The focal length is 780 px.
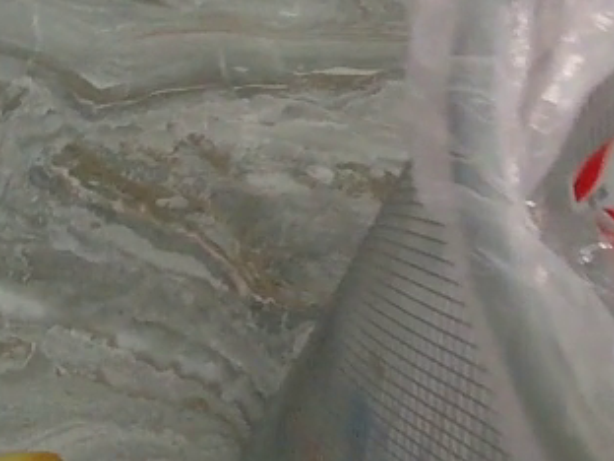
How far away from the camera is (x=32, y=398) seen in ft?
1.200

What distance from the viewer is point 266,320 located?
419 mm

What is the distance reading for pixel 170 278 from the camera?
16.35 inches

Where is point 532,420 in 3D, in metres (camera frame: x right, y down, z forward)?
(0.031, 0.026, 0.105)

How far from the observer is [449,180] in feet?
0.416

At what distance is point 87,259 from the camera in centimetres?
40.8

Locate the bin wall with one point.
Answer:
[392,438]

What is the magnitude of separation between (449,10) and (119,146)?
32.4cm

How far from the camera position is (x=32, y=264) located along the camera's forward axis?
1.304 feet

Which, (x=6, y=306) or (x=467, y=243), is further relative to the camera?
(x=6, y=306)

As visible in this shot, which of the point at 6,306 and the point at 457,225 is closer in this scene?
the point at 457,225

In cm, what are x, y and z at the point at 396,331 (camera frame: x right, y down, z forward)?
(2.3, 2.5, 19.4)

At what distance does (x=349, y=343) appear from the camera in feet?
0.734

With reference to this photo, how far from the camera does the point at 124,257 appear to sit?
41.4cm

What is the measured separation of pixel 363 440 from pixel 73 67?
332mm

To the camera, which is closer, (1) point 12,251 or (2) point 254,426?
(2) point 254,426

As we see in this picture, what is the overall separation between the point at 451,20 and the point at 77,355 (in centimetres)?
28.5

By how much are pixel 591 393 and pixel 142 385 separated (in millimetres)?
306
